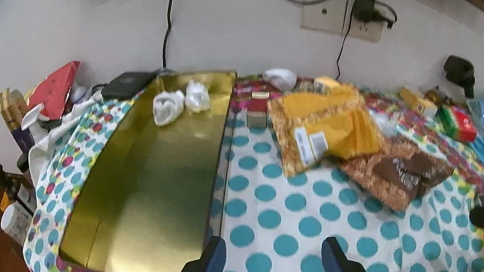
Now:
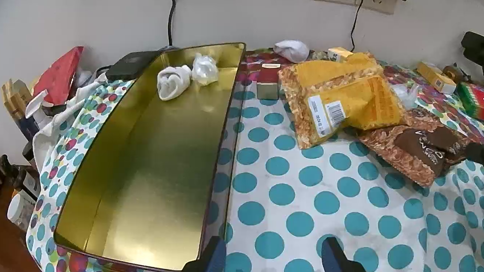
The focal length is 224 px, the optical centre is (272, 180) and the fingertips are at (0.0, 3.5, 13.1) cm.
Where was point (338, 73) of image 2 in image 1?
[322, 106]
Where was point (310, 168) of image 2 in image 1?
[295, 195]
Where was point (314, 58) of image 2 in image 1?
[301, 89]
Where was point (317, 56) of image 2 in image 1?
[304, 87]
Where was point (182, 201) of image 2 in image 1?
[179, 223]
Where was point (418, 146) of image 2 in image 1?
[394, 173]
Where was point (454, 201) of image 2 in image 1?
[429, 221]
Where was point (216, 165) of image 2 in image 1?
[213, 188]
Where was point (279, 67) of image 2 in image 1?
[268, 96]
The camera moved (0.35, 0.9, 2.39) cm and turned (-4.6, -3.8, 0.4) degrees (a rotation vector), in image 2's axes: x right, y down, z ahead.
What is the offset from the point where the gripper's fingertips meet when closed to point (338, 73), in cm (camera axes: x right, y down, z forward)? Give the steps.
Match in image 1: (322, 106)
Lens distortion: too large to triangulate
Depth by eye ≈ 22.6 cm
Right of the camera ≈ 7.5 cm
Down from the camera ≈ -12.2 cm
Offset = (right, down, depth) - fingertips = (7.5, -12.2, 22.6) - (0.0, 3.5, 13.1) = (7.5, -15.7, 9.5) cm
Between the fingers? no
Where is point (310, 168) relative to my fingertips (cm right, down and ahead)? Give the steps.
Match in image 1: (295, 195)
Lens distortion: small
Corrected for the turn = (295, 195) rotated by (4.6, 3.8, -0.4) degrees = (310, 177)
Shift in y = 177 - 168 = 9 px, too small to triangulate
Depth by eye ≈ 23.0 cm
Right of the camera = (x - centre x) · depth / focal length = (310 - 272) · 23.0 / 224 = 3.9 cm
Down from the camera = (y - centre y) · depth / focal length = (168 - 180) · 23.0 / 224 = -1.2 cm
Offset = (right, down, depth) - fingertips = (3.9, -1.2, 23.0) - (0.0, 3.5, 13.1) = (3.9, -4.7, 9.9) cm
Between the fingers? no
